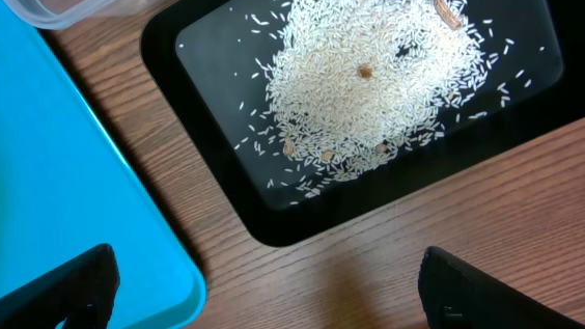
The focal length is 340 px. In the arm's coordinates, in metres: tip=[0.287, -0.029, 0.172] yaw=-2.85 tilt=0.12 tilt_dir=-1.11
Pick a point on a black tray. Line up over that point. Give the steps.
Black tray: pixel (280, 224)
Where the gripper would land: (272, 116)
Gap right in the image ~ 0.008 m
Gap up in the image ~ -0.092 m
Image right, in the arm's axes = (cos(yaw), sin(yaw)) = (cos(-2.85), sin(-2.85)) = (-0.958, -0.287)
Image up, in the arm's axes = (-sin(yaw), cos(yaw)) = (0.287, -0.958)
Move = gap right * image right + gap up * image up = 0.008 * (-0.958, -0.287) + (-0.092) * (0.287, -0.958) = (-0.034, 0.086) m
Goal = tip + move = (0.287, -0.029) + (-0.034, 0.086) = (0.253, 0.057) m
Distance to move = sqrt((-0.034)**2 + 0.086**2) = 0.092 m
Lined up already (within 0.02 m)? 0.092 >= 0.02, so no
